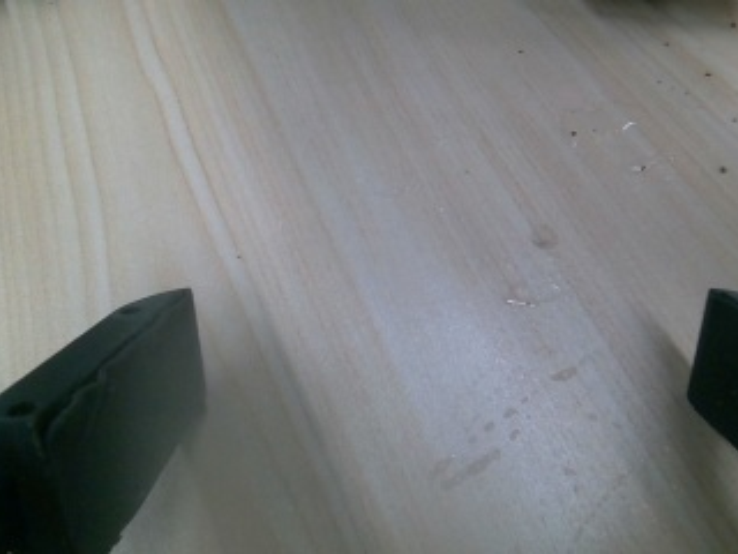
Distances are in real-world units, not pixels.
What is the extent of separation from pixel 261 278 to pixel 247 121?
0.046 metres

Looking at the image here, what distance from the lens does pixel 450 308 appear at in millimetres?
103

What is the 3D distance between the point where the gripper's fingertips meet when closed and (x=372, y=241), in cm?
2.1

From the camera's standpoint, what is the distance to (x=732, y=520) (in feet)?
0.270

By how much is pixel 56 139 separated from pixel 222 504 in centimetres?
10.1

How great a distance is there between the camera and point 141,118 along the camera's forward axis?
133mm

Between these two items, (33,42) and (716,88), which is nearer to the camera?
(716,88)

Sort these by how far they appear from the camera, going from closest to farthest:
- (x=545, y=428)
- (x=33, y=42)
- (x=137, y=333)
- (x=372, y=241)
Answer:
1. (x=137, y=333)
2. (x=545, y=428)
3. (x=372, y=241)
4. (x=33, y=42)

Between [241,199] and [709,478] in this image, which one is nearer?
[709,478]

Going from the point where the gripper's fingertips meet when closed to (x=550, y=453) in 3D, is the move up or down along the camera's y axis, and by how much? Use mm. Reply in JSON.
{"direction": "down", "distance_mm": 26}

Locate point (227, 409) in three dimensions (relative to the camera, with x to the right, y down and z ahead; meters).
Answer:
(-0.027, 0.025, 0.097)

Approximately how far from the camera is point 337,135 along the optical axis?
12.7 centimetres

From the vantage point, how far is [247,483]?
0.298 feet

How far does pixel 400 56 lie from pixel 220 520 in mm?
120

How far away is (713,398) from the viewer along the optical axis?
79mm

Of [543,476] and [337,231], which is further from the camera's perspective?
[337,231]

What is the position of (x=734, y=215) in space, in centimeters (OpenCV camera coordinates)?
(8.4, -1.4, 10.9)

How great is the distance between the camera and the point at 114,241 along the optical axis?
11.6 centimetres

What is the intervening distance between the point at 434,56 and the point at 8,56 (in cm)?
12.0

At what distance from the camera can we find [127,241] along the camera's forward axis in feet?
0.381

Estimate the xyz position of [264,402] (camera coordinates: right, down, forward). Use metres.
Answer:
(-0.020, 0.024, 0.097)

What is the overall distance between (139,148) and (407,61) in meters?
0.074

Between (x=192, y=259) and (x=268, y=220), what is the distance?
19 millimetres

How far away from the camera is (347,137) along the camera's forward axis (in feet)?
0.414

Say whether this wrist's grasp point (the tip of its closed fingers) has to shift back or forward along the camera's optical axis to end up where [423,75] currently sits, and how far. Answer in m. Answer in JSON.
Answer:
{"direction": "forward", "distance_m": 0.023}

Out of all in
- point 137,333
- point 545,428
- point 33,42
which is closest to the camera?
point 137,333

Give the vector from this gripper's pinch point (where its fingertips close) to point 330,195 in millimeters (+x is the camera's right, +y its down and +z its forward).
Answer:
(-25, -26, 7)
